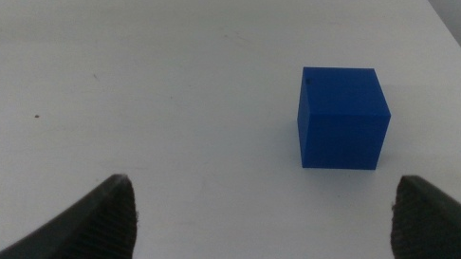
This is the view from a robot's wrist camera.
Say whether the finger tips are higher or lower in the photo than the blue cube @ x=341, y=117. lower
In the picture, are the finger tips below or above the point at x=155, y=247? above
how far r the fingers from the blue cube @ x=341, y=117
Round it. 16 cm
